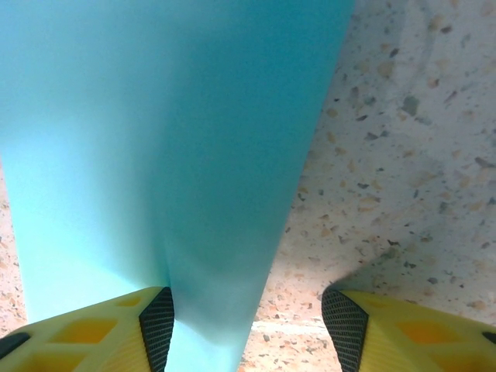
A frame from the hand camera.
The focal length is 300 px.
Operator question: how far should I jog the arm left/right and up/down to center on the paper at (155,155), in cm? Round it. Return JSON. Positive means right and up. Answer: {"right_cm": -3, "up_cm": 4}
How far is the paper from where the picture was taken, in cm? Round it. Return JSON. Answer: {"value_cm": 8}
